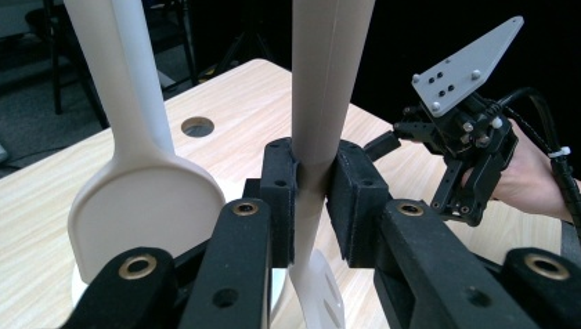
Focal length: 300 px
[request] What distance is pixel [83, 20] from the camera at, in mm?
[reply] 121 mm
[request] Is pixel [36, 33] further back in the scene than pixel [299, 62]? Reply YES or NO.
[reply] YES
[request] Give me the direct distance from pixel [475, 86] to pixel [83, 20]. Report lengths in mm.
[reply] 233 mm
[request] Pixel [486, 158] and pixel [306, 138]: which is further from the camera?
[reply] Pixel [486, 158]
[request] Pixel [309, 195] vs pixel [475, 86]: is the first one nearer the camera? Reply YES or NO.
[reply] YES
